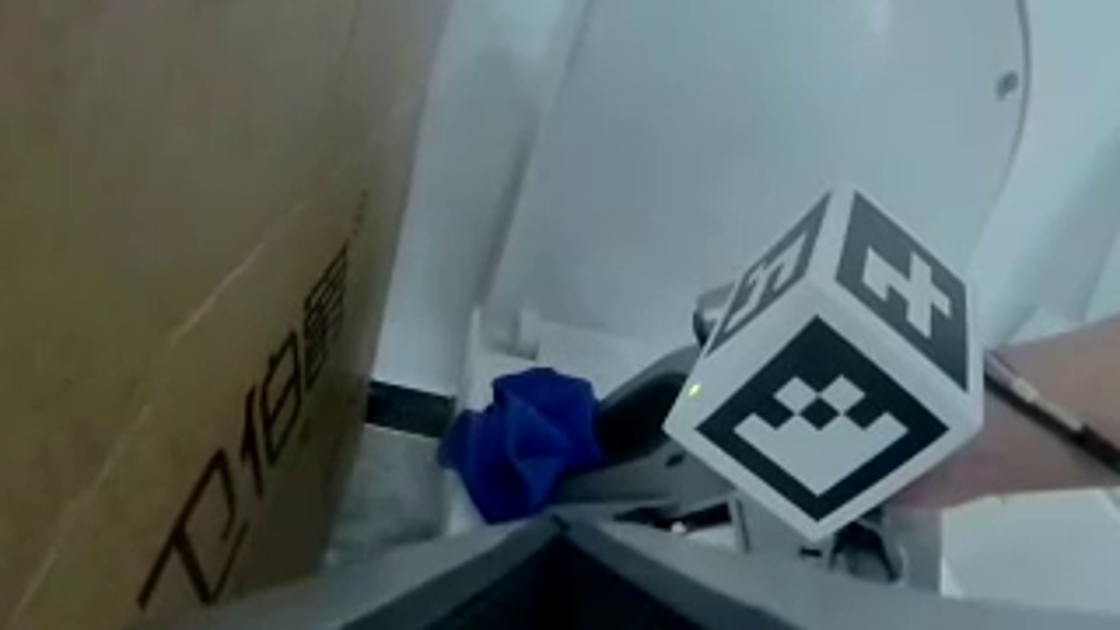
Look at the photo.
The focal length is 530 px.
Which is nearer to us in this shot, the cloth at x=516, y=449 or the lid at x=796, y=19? the cloth
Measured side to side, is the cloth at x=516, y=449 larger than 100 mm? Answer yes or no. No
